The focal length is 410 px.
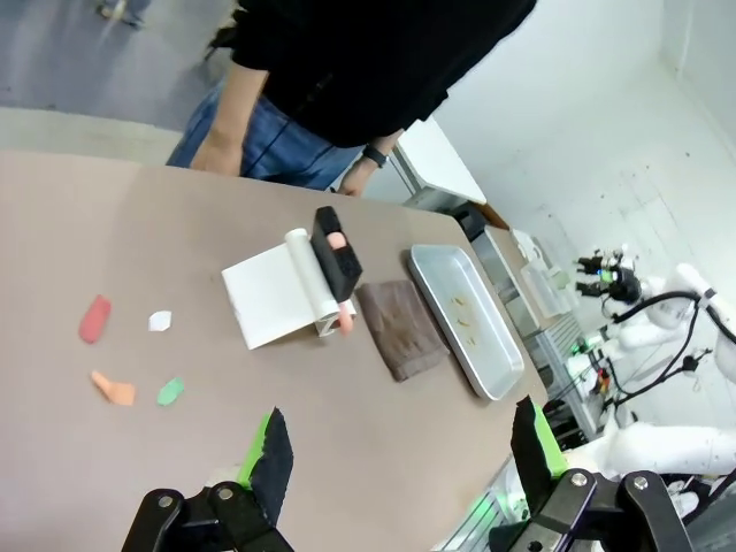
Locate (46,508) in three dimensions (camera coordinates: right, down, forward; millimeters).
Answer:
(-255, 162, 218)

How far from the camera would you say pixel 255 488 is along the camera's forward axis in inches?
3.84

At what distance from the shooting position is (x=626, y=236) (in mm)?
3102

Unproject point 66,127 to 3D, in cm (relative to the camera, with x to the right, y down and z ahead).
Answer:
(-120.9, -66.9, 120.3)

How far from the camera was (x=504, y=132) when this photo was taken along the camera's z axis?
322.4cm

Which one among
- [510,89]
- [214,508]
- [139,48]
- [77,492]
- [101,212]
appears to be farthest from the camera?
[510,89]

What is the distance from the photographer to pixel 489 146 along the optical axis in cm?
338.1

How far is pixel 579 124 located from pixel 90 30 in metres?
3.755

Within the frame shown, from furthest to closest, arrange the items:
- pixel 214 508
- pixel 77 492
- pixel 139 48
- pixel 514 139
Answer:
pixel 514 139, pixel 139 48, pixel 77 492, pixel 214 508

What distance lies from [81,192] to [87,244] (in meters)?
0.068

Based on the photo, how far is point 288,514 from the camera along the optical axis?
381 millimetres

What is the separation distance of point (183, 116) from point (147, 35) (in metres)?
0.739

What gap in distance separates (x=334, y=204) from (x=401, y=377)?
0.336 m

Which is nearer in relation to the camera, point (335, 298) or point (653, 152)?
point (335, 298)

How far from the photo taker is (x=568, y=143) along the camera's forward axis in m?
3.309

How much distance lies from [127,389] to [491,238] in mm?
1972

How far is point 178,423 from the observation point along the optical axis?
0.349 m

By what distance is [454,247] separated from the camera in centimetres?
101.8

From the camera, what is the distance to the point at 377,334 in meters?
0.634

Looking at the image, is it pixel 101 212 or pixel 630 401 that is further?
pixel 630 401

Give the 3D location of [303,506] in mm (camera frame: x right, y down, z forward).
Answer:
(-78, 220, 399)

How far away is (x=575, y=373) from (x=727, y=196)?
229.0cm

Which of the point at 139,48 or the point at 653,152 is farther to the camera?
the point at 653,152
